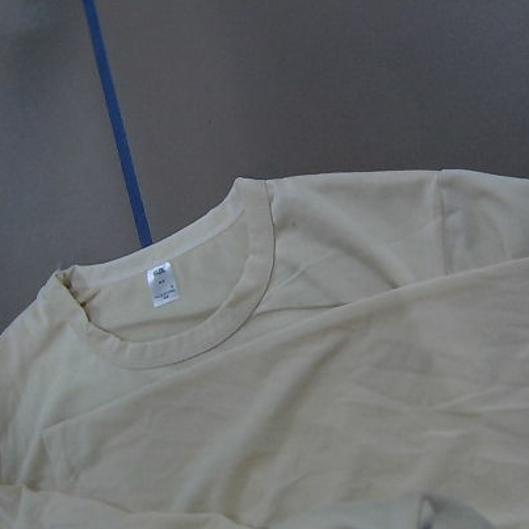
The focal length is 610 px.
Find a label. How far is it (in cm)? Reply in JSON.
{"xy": [160, 276], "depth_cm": 40.9}
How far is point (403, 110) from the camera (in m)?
0.350
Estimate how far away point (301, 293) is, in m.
0.365
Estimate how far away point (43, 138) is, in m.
0.463
